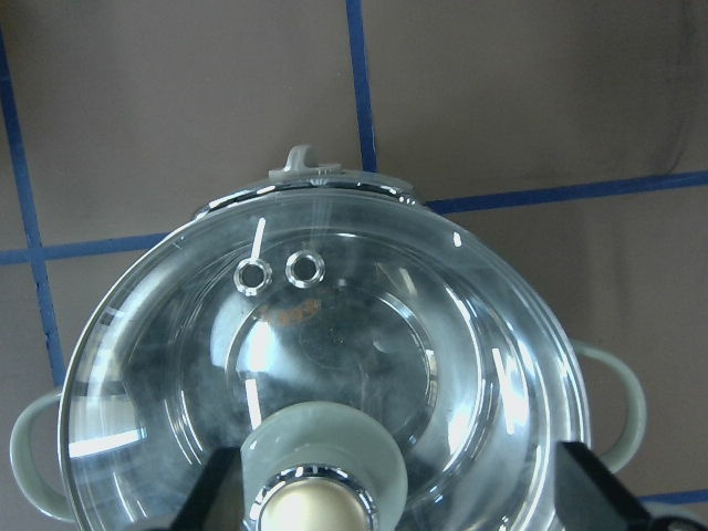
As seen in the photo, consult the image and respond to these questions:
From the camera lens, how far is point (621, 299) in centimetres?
36.2

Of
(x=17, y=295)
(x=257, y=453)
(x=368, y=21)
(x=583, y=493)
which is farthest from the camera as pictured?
(x=17, y=295)

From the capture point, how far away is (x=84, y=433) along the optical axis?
0.236 m

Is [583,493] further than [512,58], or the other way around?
[512,58]

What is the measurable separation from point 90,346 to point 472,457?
197 millimetres

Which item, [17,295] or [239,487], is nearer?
[239,487]

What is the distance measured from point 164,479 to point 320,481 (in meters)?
0.123

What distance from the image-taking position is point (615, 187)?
352mm

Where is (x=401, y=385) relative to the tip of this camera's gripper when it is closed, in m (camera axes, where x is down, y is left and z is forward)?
(0.008, -0.012, 0.123)

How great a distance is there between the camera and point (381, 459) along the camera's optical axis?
20.0 cm

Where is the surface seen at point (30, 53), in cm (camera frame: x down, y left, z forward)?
(-14.0, 22.2, 34.2)

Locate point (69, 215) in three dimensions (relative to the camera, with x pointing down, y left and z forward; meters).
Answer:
(-0.033, 0.203, 0.356)

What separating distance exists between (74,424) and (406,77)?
0.914 ft

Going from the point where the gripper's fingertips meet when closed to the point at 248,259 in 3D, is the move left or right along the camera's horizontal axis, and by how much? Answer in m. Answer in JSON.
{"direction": "left", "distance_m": 0.063}

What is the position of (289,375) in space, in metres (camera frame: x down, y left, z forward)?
(0.062, 0.039, 0.280)

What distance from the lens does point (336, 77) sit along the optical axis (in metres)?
0.344

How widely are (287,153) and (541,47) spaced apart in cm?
18.5

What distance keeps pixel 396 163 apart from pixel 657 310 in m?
0.213

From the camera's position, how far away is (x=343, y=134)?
348 millimetres

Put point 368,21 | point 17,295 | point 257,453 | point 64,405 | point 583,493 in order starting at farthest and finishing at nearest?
1. point 17,295
2. point 368,21
3. point 64,405
4. point 257,453
5. point 583,493

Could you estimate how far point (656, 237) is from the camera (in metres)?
0.356

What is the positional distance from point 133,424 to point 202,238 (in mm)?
101

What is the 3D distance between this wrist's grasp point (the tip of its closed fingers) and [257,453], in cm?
6.5

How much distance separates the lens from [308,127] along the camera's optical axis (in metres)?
0.348

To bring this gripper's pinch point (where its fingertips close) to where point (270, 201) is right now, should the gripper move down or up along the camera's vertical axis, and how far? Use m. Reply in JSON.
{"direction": "up", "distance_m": 0.087}

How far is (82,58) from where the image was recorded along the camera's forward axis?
34.2 centimetres

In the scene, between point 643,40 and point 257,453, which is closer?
point 257,453
